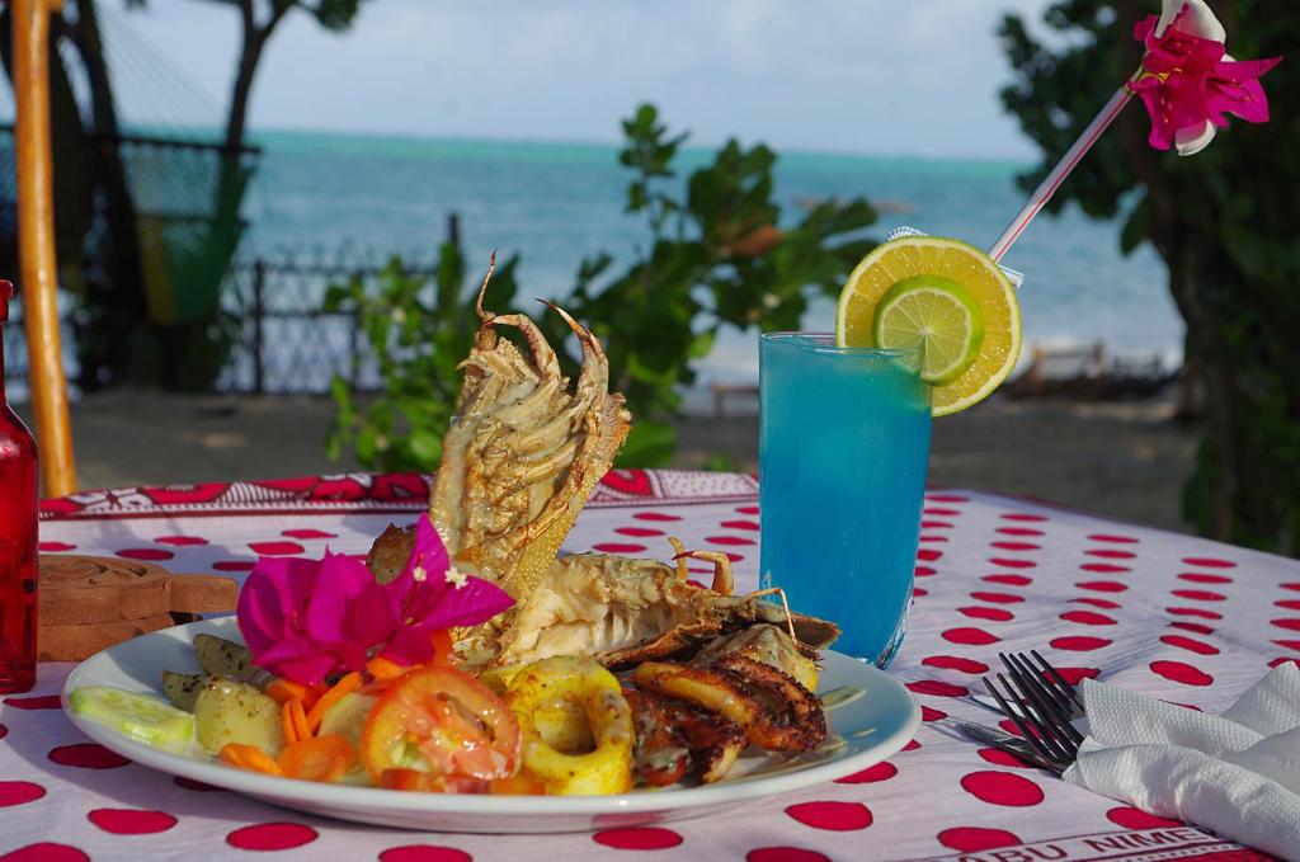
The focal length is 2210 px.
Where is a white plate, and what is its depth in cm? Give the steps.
Pixel: (505, 811)
Edges: (64, 707), (889, 753)
Size in the image = √((889 - 64)² + (753 - 707)²) = 826 px
Real size ≈ 25.5 cm
Depth = focal length × real size / size in the image = 2210 × 25.5 / 826 = 68.2 cm
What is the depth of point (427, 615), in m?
0.715
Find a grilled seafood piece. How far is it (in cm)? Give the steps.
Pixel: (523, 451)
Edges: (494, 626), (556, 309)
Size in the image = √((556 - 494)² + (626 - 309)²) = 323 px
Real size ≈ 11.6 cm
Depth = focal length × real size / size in the image = 2210 × 11.6 / 323 = 79.4 cm
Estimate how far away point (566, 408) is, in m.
0.797
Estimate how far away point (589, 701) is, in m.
0.713
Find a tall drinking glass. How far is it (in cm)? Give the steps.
Pixel: (843, 481)
Edges: (827, 333), (858, 655)
Size in the image = √((858 - 827)² + (655 - 333)²) = 323 px
Real size ≈ 13.4 cm
Depth = focal length × real size / size in the image = 2210 × 13.4 / 323 = 91.7 cm
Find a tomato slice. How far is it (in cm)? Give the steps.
Pixel: (441, 728)
Edges: (366, 721), (519, 734)
Size in the image = √((519 - 366)² + (734 - 721)²) = 154 px
Real size ≈ 4.8 cm
Depth = focal length × real size / size in the image = 2210 × 4.8 / 154 = 68.9 cm
